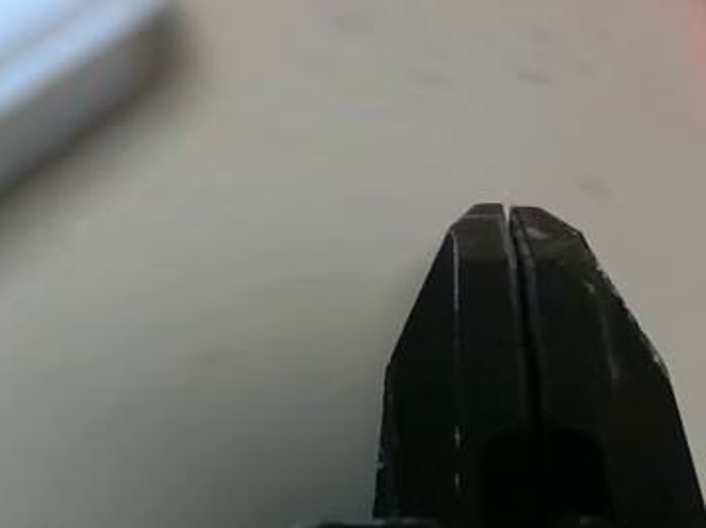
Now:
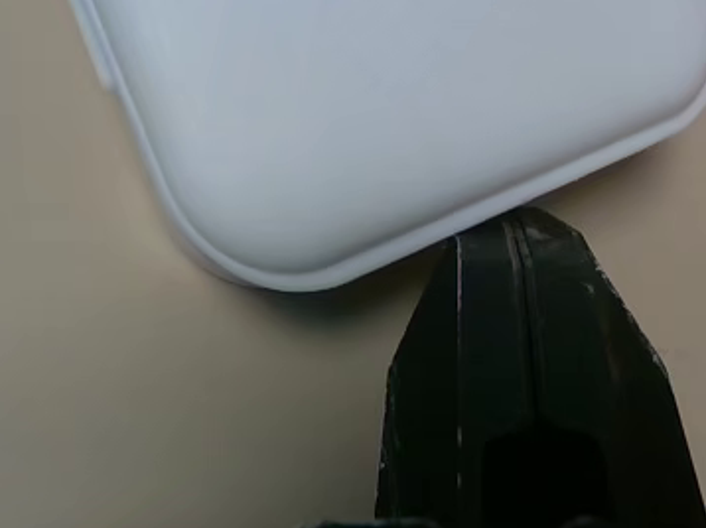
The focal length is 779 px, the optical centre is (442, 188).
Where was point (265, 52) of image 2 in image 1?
out of view
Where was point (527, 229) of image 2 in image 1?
on the gripper
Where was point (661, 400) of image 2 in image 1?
on the gripper
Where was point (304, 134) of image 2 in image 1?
out of view
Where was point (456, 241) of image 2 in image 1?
on the gripper
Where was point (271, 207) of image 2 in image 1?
out of view
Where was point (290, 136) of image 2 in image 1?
out of view
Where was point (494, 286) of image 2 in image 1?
on the gripper
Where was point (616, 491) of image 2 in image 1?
on the gripper
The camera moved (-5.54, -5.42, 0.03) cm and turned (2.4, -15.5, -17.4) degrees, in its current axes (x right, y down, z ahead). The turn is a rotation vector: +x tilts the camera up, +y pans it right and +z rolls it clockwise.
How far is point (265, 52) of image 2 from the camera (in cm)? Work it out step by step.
Match in image 1: out of view, so can't triangulate
Estimated depth ≈ 10.3 cm
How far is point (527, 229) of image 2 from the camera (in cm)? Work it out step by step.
Match in image 1: it moves with the camera, so can't triangulate
Estimated depth ≈ 11.2 cm
